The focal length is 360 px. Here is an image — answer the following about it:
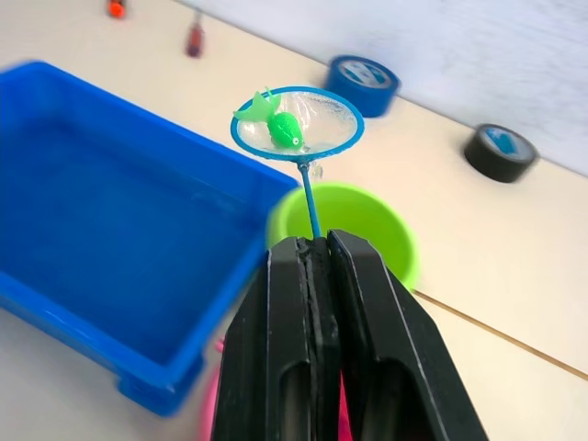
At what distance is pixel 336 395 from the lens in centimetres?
6.3

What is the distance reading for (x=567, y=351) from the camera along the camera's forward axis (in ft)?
1.11

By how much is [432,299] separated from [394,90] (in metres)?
0.34

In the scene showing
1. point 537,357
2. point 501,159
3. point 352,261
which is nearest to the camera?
point 352,261

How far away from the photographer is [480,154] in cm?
51.0

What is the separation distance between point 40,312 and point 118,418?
0.08 m

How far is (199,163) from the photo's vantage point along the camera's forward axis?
0.34 meters

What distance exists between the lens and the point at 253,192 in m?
0.34

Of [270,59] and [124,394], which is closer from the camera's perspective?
[124,394]

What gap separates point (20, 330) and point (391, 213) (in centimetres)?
27.9

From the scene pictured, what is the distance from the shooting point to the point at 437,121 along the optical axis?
587 mm

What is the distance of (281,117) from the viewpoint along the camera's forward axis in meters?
0.21

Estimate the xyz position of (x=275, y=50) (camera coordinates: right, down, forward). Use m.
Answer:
(-0.032, -0.291, 0.626)

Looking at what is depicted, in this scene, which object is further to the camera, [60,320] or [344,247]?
[60,320]

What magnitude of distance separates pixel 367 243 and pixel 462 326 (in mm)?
311

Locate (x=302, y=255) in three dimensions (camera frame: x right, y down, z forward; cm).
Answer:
(0.2, 0.8, 7.8)

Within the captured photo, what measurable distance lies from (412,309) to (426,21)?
0.61 metres

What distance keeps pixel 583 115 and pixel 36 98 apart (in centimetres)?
74.0

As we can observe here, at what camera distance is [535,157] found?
50.9cm

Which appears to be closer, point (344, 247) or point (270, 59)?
point (344, 247)

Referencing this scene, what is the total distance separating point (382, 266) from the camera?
2.83 inches

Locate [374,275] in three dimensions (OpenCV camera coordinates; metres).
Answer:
(0.016, 0.011, 0.069)

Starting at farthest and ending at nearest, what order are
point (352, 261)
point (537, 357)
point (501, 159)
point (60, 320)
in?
point (501, 159), point (537, 357), point (60, 320), point (352, 261)
